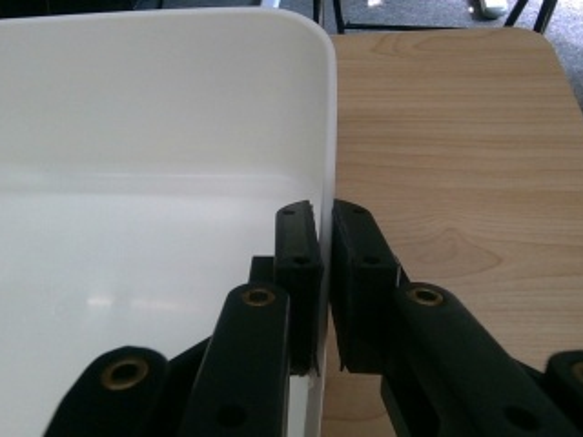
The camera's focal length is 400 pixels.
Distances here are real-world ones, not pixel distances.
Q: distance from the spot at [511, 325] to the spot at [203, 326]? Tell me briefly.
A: I'd say 13.5 centimeters.
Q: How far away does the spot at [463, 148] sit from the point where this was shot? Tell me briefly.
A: That's 22.8 centimeters.
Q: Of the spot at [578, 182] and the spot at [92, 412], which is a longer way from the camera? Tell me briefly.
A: I think the spot at [578, 182].
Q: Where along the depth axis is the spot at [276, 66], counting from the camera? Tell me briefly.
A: Its depth is about 17.3 centimeters.
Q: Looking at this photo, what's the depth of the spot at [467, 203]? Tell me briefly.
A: Somewhere near 20.8 centimeters.
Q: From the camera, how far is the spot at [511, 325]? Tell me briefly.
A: 17.2 centimeters.
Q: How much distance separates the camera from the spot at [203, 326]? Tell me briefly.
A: I'd estimate 18.1 centimeters.
